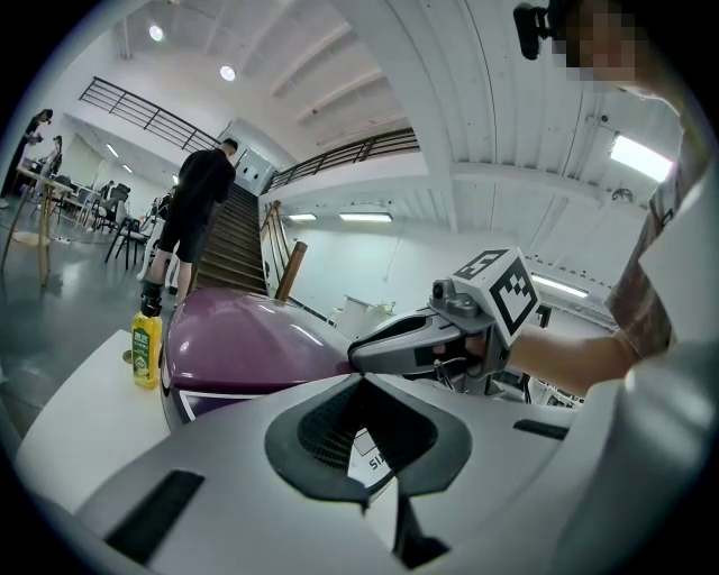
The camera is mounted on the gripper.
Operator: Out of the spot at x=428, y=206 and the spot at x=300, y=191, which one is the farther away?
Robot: spot at x=300, y=191
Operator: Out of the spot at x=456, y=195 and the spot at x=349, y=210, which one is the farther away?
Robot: spot at x=349, y=210
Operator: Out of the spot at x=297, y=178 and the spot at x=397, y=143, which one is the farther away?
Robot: spot at x=297, y=178
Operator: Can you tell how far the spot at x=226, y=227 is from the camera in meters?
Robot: 2.88
